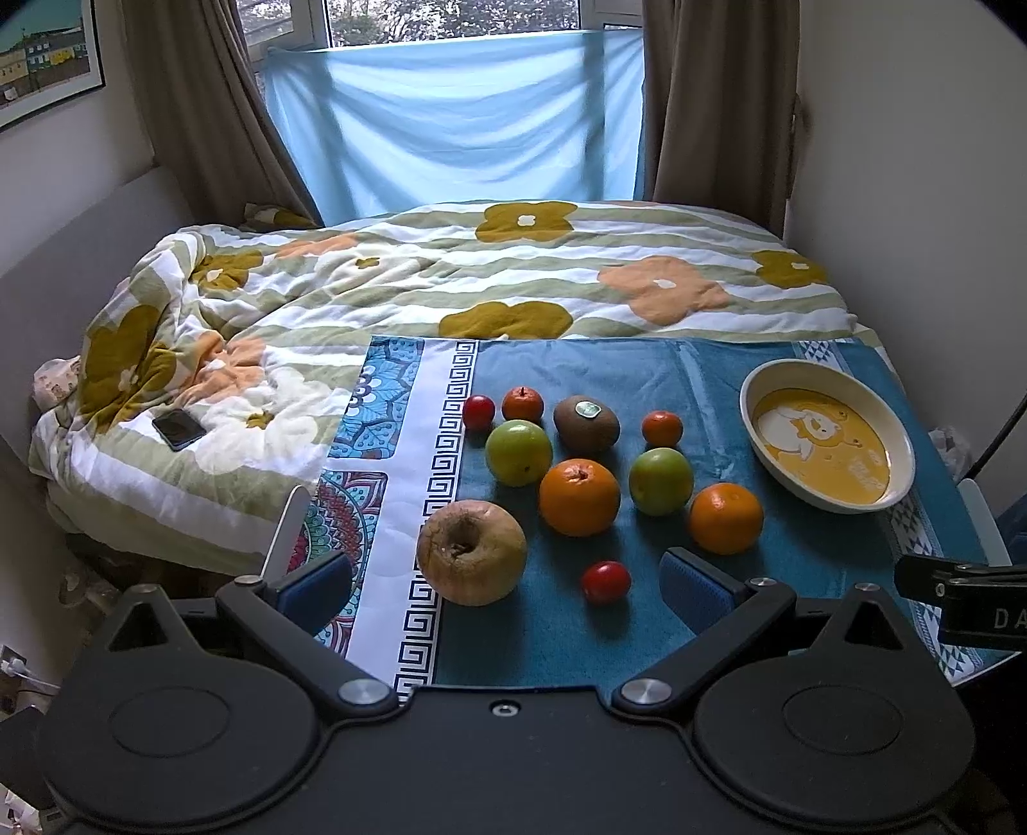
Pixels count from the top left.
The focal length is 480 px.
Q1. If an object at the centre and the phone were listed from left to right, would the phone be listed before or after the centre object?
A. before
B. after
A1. A

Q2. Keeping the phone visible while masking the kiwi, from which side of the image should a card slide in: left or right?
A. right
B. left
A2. A

